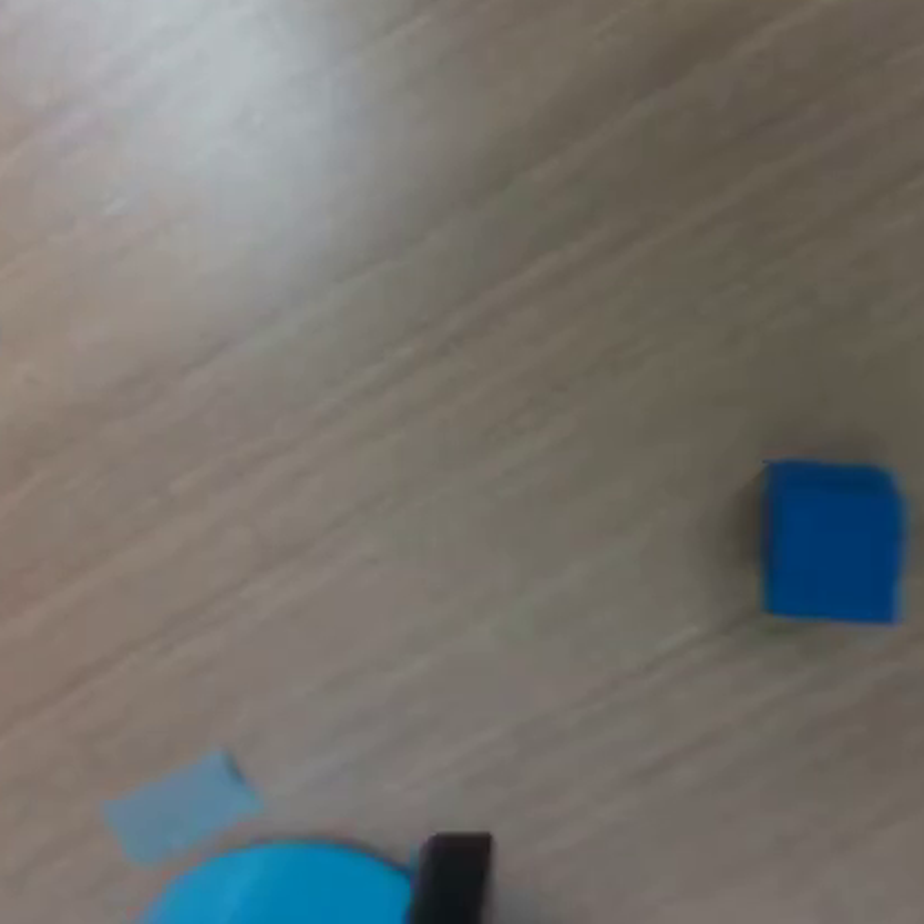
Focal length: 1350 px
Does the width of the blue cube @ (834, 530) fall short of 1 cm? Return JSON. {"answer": false}
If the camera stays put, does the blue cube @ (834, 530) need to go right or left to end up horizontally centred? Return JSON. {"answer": "left"}
